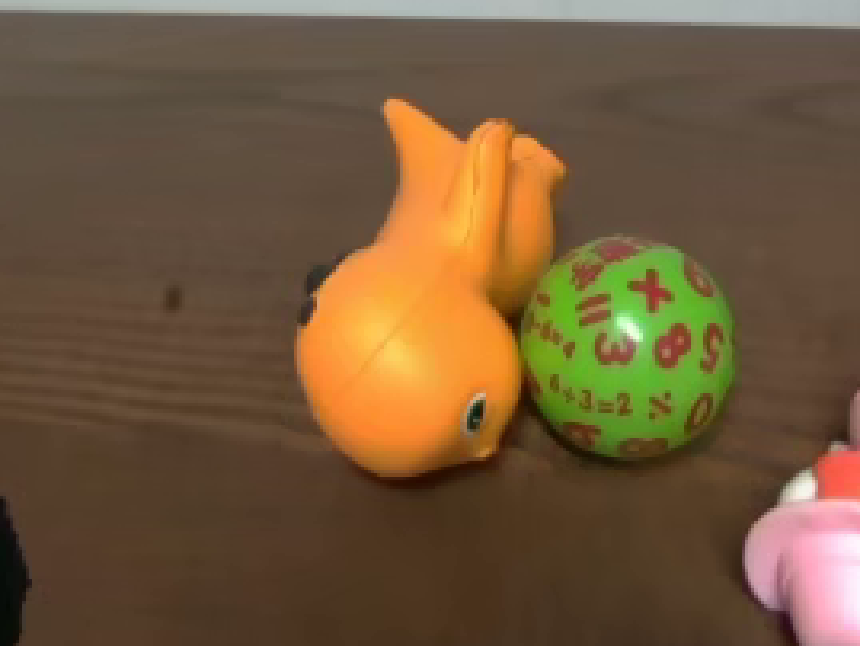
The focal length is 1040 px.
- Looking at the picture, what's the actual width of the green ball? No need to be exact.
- About 6 cm
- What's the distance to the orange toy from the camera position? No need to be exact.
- About 29 cm
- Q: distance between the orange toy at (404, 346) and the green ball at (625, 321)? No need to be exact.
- About 6 cm
